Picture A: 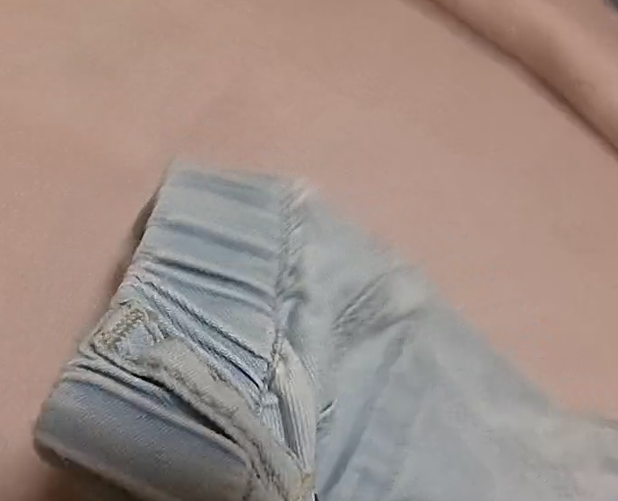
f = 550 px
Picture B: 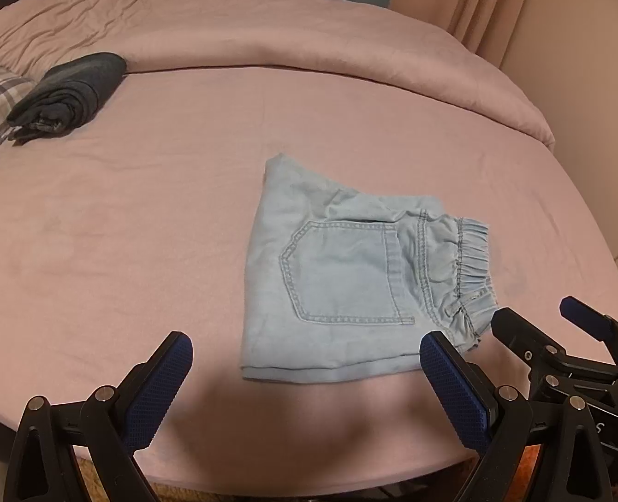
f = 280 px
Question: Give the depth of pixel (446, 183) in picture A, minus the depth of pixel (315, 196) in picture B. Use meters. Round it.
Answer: 0.06 m

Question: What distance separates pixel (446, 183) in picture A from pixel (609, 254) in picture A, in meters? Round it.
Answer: about 0.18 m

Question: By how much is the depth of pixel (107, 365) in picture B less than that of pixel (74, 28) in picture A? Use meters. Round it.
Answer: 0.07 m

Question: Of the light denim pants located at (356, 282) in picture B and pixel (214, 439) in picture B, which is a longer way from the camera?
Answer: the light denim pants located at (356, 282) in picture B

